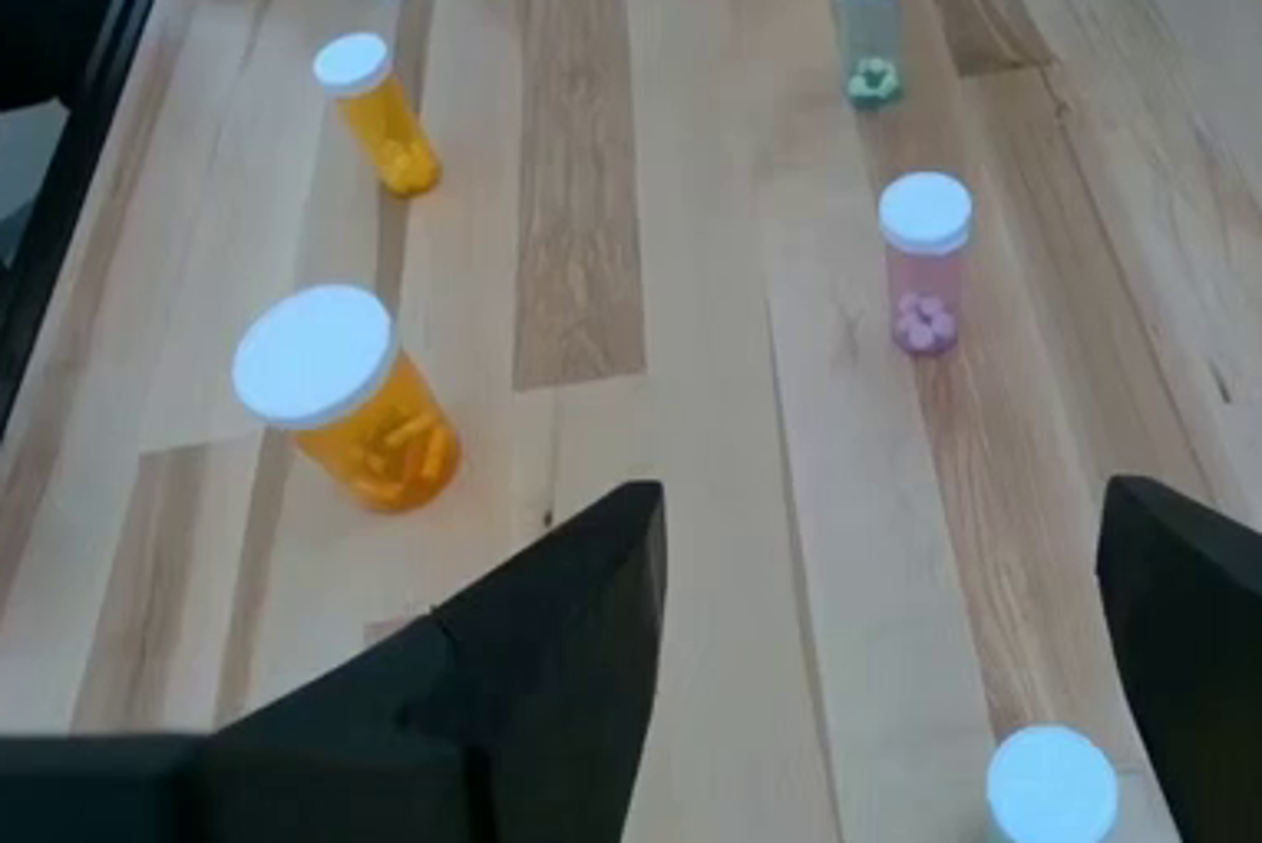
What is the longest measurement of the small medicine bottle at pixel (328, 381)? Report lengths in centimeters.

Somewhere around 7.4 cm.

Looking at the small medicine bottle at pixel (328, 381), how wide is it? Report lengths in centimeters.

4.1 cm, roughly.

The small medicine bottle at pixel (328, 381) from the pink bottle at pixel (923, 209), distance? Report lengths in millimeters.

Approximately 173 mm.

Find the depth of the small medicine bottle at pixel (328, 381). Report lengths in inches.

Maybe 11.5 in.

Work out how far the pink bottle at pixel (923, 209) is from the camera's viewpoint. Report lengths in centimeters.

Somewhere near 31.0 cm.

